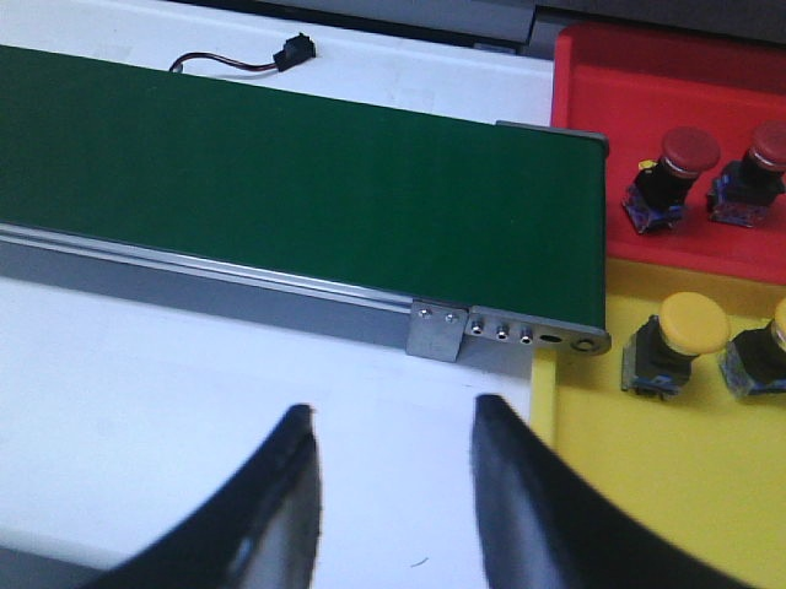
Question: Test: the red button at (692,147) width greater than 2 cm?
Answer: yes

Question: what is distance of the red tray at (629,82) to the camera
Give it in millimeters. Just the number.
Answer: 554

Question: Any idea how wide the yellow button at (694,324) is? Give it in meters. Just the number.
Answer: 0.04

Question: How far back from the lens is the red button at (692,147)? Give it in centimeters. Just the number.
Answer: 41

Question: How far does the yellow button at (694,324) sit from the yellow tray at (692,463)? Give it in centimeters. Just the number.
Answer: 9

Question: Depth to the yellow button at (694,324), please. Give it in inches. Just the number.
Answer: 13

